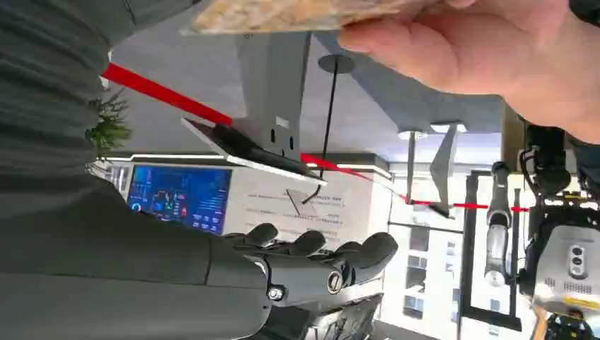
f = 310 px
Under 30 inches from the camera, the spot at pixel <143, 86>? Write 1 for yes and 0 for no.
0
Estimate, in the real 3D scene, the distance from the spot at pixel <579, 275> to the spot at pixel <269, 143>. (Unit: inches) Roughly is fine.
57 inches
Need depth of the spot at pixel <269, 143> from the camera. (Unit: inches) Roughly is fine.
43 inches
Give the depth of the spot at pixel <577, 302> relative to the camera. (Unit: inches) Roughly is fine.
52 inches
Kindly provide the distance between the spot at pixel <577, 302> and the spot at pixel <235, 134>. (Unit: inches) Roughly is fine.
63 inches
Distance of the spot at pixel <579, 275> from the lens in inches? Roughly is fine.
52 inches
